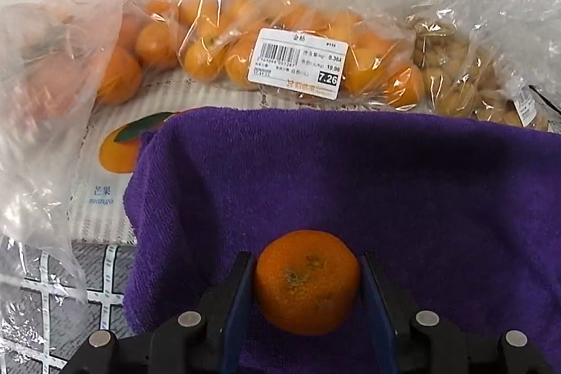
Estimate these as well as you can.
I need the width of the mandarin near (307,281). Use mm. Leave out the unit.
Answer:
37
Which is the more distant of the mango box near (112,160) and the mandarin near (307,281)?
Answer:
mango box
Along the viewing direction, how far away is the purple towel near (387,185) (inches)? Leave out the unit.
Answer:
6.3
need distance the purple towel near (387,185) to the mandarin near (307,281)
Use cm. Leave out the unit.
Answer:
8.0
